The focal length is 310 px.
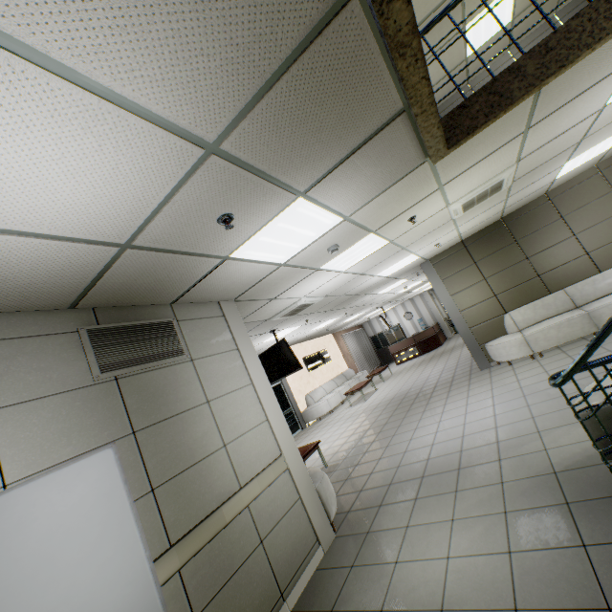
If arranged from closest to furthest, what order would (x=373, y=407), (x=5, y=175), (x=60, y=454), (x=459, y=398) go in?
(x=5, y=175), (x=60, y=454), (x=459, y=398), (x=373, y=407)

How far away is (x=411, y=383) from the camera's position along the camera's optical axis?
35.2 feet

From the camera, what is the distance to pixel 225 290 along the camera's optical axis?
3869 millimetres

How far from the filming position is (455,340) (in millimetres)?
16531

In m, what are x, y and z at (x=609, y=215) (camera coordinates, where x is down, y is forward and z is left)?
(-2.00, 6.77, -6.72)

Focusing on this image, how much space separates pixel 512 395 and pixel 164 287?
594 centimetres

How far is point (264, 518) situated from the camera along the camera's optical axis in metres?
3.17

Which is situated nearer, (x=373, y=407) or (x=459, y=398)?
(x=459, y=398)

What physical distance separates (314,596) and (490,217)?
7.59 metres

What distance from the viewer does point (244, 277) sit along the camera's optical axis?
3768 millimetres

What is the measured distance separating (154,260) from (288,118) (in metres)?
1.55

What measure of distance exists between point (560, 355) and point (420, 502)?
196 inches

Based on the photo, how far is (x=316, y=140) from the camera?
80.9 inches

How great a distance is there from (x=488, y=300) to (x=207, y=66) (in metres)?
8.49

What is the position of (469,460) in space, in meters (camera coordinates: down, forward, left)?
(2.03, 4.02, -2.15)

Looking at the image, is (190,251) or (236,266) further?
(236,266)

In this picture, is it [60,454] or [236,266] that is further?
[236,266]

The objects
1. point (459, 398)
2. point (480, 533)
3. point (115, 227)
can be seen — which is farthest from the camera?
point (459, 398)

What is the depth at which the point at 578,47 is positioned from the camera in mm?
2367

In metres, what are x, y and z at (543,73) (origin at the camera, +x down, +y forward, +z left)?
(-1.88, 2.48, -1.92)

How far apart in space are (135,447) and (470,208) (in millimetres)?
5860

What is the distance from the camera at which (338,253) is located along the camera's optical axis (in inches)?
179

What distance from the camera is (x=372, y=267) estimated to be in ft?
21.1
